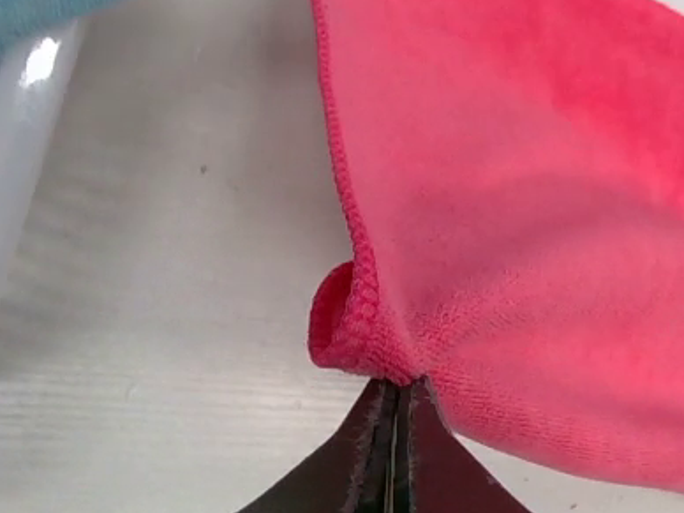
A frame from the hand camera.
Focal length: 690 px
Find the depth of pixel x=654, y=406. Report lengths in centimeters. That's 31.8cm.
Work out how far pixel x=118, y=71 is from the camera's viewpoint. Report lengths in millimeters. Somewhere near 270mm.
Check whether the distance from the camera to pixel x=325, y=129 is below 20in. Yep
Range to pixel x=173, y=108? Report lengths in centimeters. I'd say 27.5cm.
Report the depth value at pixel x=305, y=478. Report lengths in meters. That's 0.091m.
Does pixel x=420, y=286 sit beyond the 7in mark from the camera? Yep
